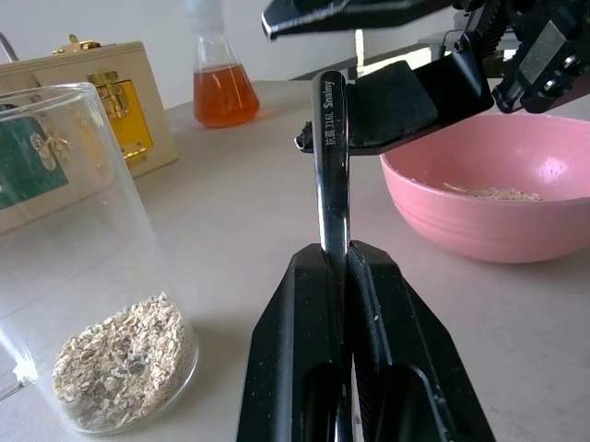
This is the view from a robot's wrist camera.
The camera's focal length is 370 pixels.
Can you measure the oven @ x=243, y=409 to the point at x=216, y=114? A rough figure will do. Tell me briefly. I can't see the oven here.
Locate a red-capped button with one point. I don't see any red-capped button in this image.
